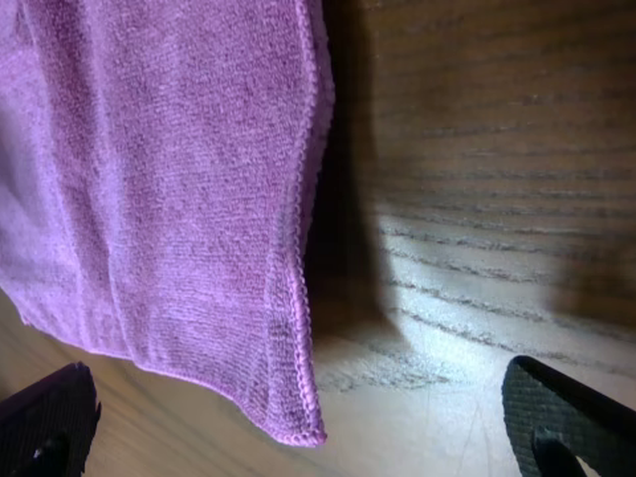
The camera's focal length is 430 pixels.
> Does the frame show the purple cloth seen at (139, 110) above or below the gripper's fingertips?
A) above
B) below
A
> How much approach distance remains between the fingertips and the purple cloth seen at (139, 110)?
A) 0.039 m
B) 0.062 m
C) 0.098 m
C
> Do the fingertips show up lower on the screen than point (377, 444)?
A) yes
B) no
B
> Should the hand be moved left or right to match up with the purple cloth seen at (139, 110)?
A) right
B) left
B
